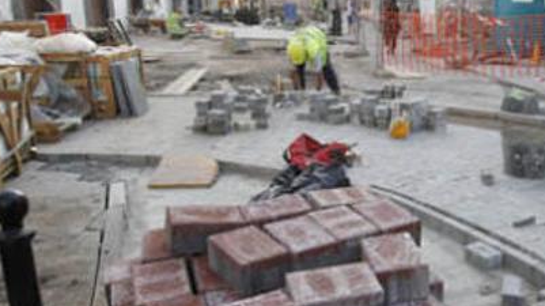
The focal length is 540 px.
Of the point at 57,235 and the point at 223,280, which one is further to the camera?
the point at 57,235

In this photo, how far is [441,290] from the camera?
2.49 m

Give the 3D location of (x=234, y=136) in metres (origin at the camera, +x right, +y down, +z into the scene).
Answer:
(-0.44, -0.23, 7.30)

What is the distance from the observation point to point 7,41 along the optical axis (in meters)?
7.52

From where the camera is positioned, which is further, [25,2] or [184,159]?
[25,2]

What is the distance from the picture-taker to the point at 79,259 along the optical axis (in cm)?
425

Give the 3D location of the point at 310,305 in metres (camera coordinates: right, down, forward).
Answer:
(0.15, 0.55, 2.02)

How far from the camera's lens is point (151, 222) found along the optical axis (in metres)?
4.93

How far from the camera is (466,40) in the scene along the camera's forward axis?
14.1 metres

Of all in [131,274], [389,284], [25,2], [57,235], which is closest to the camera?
[389,284]

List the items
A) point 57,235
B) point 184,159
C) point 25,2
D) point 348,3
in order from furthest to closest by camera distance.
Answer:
point 348,3 → point 25,2 → point 184,159 → point 57,235

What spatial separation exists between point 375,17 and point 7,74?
10.2m

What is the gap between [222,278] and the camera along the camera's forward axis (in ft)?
8.47

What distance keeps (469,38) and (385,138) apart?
26.8 ft

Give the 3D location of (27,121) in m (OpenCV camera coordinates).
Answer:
(-2.51, -0.36, 6.54)

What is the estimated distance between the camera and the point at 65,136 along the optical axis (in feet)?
24.4

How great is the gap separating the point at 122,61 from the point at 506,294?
6.67m

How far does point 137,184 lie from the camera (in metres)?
5.88

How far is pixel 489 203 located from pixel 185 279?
3.08 m

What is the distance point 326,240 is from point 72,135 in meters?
5.73

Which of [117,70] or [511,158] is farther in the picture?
[117,70]

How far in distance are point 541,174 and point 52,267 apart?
14.1ft

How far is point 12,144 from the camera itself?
19.4 feet
